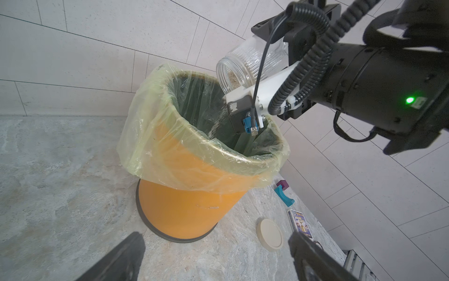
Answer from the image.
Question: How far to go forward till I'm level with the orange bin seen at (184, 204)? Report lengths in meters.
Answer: 0.127

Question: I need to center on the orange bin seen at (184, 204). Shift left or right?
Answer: left

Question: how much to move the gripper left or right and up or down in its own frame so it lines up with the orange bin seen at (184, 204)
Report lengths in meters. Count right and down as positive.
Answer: (-0.055, 0.107)

